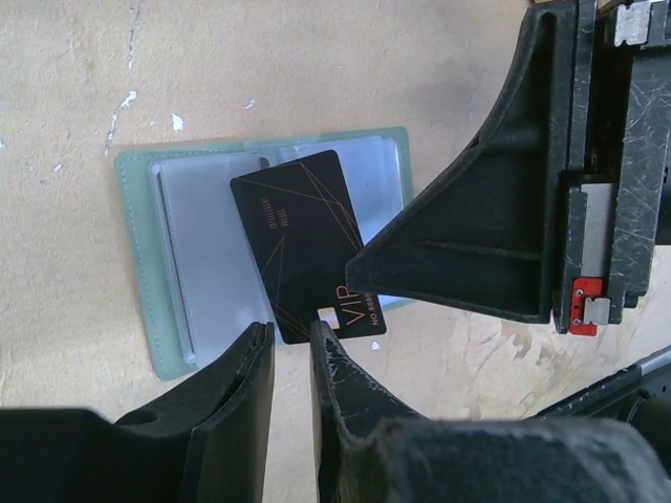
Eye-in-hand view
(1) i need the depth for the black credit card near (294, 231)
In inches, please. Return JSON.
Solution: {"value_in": 7.9}
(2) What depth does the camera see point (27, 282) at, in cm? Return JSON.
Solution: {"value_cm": 17.5}
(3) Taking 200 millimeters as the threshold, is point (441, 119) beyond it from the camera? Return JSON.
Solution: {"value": true}
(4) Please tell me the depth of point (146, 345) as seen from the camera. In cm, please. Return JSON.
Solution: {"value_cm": 20.2}
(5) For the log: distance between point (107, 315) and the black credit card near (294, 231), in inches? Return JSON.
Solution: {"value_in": 3.5}
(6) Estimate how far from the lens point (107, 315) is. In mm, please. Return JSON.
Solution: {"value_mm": 192}
